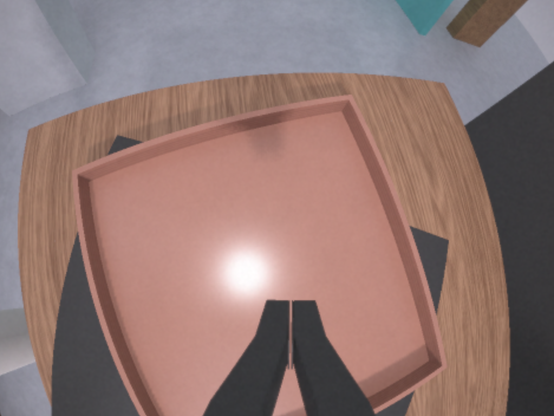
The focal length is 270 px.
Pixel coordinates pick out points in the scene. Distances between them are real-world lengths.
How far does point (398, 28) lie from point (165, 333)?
1878mm

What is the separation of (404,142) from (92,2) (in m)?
2.049

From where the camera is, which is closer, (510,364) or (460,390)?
(460,390)

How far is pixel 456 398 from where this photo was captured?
0.651 feet

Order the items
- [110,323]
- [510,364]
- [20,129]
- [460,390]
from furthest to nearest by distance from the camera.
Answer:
[20,129], [510,364], [460,390], [110,323]

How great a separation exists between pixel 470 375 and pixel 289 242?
0.271m

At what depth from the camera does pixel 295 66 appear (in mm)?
1090

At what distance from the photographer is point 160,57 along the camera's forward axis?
1020mm

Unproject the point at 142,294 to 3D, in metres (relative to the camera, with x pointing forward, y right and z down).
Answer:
(0.188, -0.109, 0.069)

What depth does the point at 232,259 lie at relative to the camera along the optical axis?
8.06 inches

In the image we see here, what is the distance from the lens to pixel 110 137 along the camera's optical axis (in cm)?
21.7

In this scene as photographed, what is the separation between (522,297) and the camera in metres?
0.358

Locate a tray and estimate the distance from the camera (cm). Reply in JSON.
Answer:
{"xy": [248, 242], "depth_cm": 20.9}

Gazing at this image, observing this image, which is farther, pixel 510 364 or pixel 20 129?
pixel 20 129

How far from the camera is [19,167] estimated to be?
81.3 centimetres

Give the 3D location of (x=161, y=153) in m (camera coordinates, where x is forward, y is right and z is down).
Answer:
(0.213, -0.100, -0.048)

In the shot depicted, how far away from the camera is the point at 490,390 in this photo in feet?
0.670

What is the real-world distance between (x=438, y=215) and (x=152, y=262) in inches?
10.90
